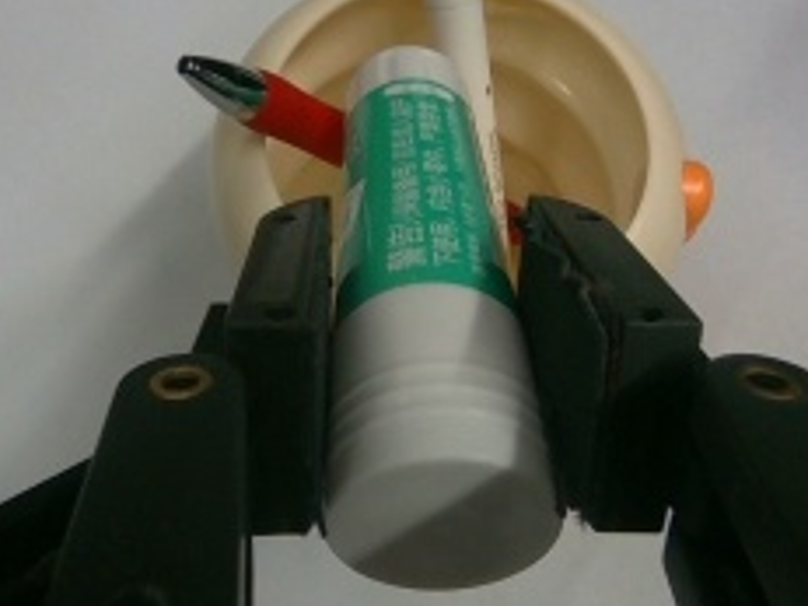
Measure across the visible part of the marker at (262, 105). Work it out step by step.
True size ≈ 1.0 cm
Edge pixels: (254, 126), (276, 74)
Apparent size = sqrt((276 - 254)^2 + (126 - 74)^2) = 56 px
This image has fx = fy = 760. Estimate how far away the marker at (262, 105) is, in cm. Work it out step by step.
Depth = focal length * true size / apparent size = 760 * 1.0 / 56 = 13.6 cm
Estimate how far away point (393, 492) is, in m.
0.079
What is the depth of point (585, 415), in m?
0.077
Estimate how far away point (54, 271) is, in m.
0.243
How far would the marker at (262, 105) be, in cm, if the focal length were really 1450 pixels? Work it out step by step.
Depth = focal length * true size / apparent size = 1450 * 1.0 / 56 = 25.9 cm
